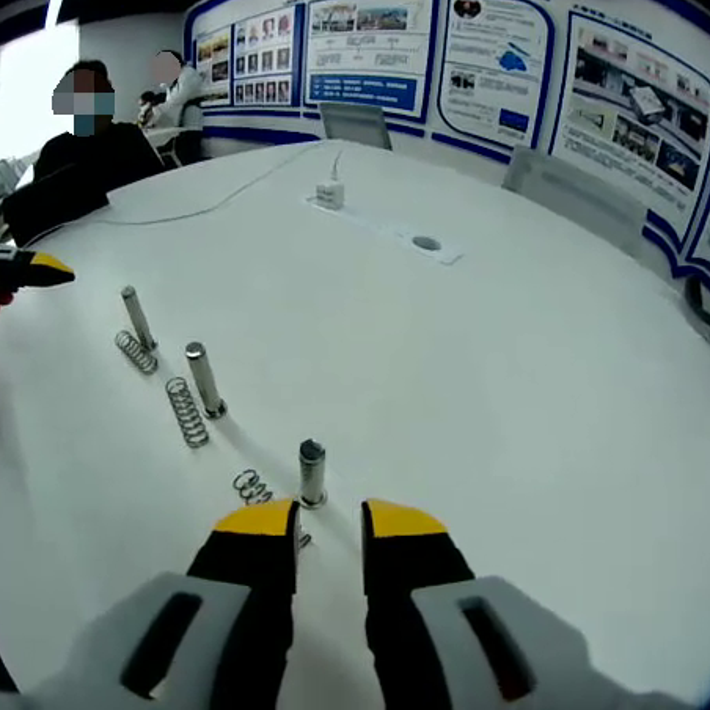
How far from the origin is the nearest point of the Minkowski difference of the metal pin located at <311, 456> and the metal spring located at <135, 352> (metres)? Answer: 0.147 m
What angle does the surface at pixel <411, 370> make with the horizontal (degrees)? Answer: 0°
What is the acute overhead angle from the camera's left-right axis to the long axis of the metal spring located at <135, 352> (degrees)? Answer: 30°
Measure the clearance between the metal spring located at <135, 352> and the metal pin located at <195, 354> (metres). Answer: 0.062 m
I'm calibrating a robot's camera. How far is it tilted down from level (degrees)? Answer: 45°
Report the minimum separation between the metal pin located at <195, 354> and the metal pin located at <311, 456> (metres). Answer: 0.075 m
